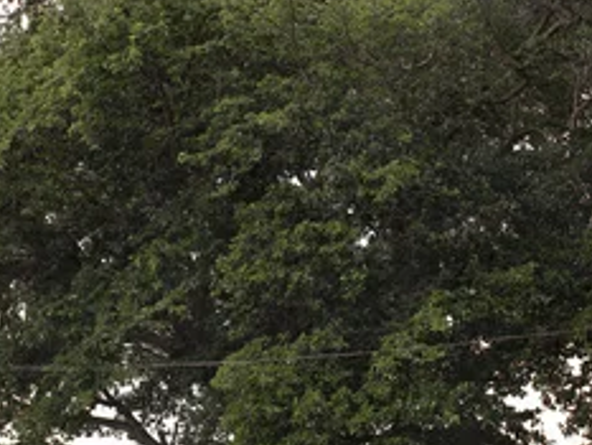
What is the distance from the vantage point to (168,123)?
77.6 feet

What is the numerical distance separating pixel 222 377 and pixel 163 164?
452 cm

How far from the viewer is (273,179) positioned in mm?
23465

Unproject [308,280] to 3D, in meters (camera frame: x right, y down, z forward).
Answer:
(0.20, 0.96, 21.06)

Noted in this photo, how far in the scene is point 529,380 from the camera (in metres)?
24.6

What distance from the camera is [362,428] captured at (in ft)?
66.5

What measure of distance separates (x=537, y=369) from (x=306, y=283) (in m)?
5.62

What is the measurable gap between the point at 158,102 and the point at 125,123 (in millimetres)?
837

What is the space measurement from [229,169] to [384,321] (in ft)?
12.5

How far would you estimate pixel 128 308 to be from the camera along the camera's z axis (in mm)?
22457

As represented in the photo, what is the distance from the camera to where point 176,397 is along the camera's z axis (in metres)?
26.6

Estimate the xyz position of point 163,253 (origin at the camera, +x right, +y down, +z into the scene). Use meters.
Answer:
(-2.35, 0.54, 22.76)

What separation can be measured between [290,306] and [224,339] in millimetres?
2302

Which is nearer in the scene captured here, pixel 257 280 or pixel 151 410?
pixel 257 280

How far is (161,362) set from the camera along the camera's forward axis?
25.3m

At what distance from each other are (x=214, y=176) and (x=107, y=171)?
2.38 metres

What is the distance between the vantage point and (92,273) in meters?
24.0

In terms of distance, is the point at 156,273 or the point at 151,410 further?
the point at 151,410

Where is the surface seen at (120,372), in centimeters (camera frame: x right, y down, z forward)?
(-312, 267, 2268)

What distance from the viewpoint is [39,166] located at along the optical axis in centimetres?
2356

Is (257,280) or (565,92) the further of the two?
(565,92)
